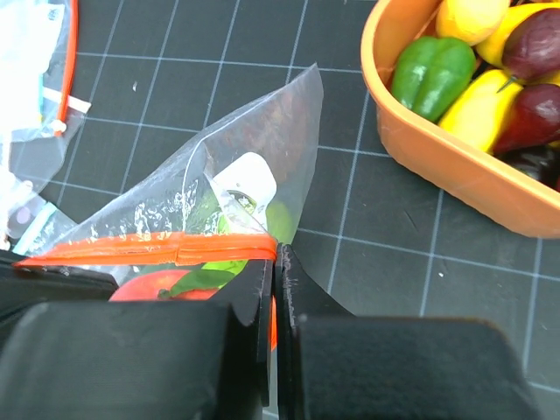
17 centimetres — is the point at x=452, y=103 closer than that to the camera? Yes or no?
no
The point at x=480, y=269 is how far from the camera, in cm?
roughly 37.0 centimetres
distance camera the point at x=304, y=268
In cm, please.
roughly 41.5 centimetres
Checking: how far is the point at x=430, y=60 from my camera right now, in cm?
roughly 32.9 centimetres
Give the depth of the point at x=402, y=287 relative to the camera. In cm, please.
roughly 38.6 centimetres
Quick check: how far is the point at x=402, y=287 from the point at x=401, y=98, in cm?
roughly 20.5 centimetres
